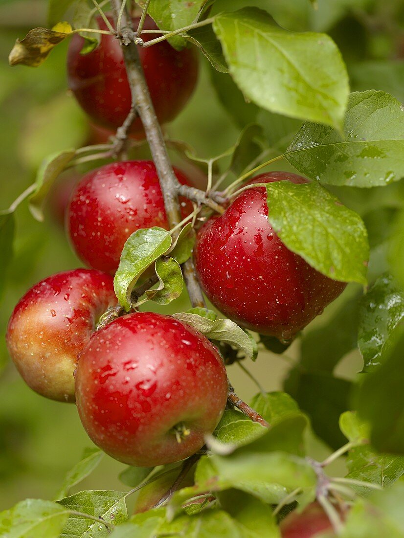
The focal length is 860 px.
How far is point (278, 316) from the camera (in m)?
0.416
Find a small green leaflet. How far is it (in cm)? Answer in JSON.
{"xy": [284, 66], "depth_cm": 35.9}
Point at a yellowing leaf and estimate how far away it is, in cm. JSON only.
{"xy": [38, 44], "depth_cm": 44.3}
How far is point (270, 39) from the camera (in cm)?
36.6
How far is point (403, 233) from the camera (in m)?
0.340
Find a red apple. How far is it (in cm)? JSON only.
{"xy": [258, 269], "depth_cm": 40.5}
